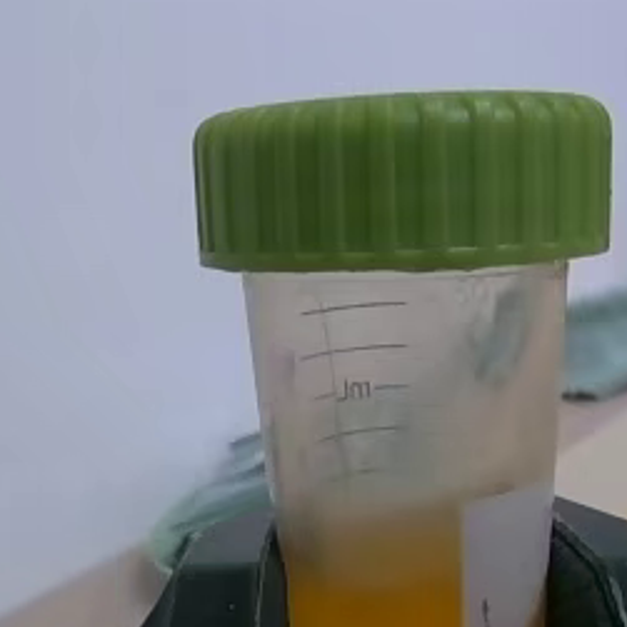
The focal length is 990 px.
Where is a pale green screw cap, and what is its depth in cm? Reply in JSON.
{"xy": [405, 181], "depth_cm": 6.6}
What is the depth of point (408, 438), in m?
0.075
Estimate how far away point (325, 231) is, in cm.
6.9
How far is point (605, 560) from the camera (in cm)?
7.8
